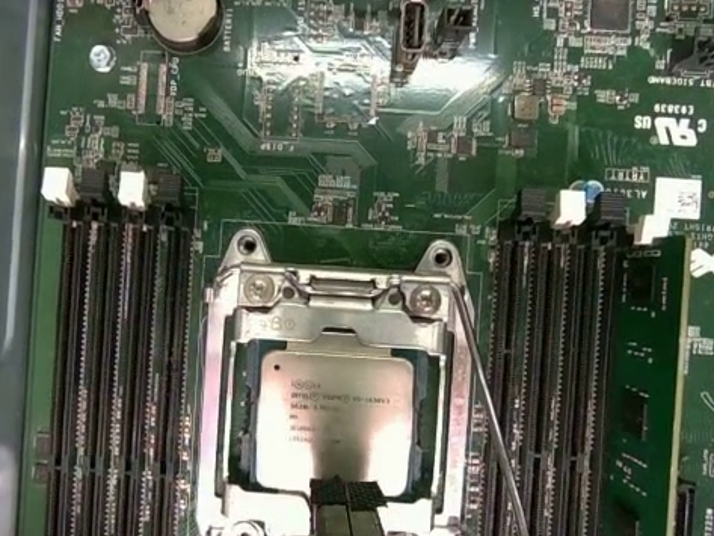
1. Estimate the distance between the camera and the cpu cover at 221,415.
16.8 centimeters
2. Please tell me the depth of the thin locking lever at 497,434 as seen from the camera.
17.1 centimeters
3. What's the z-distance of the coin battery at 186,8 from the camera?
16.5 centimeters
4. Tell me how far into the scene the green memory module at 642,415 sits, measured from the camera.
15.4 centimeters
